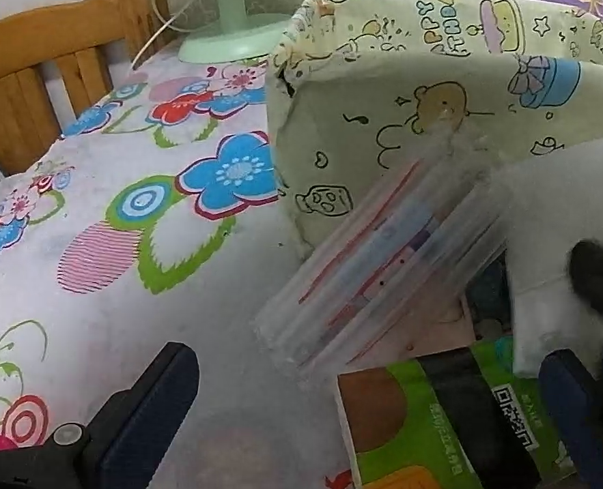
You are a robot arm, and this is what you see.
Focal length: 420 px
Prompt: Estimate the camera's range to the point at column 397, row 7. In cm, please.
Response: It's roughly 23.7 cm from the lens.

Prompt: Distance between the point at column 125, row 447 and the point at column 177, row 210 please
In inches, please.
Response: approx 7.3 in

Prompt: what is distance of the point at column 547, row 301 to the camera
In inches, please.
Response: About 4.3 in from the camera.

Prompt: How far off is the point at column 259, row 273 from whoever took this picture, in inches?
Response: It's about 7.9 in away.

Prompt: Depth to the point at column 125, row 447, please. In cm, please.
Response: It's about 7.4 cm away.

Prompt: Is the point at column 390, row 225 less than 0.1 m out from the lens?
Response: no

